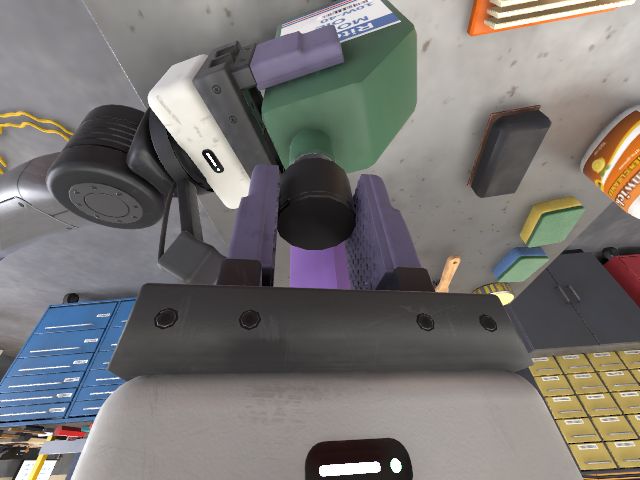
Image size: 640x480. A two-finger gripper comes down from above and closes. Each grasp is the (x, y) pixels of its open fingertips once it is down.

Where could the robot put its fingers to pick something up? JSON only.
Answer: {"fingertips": [[524, 218], [581, 198]]}

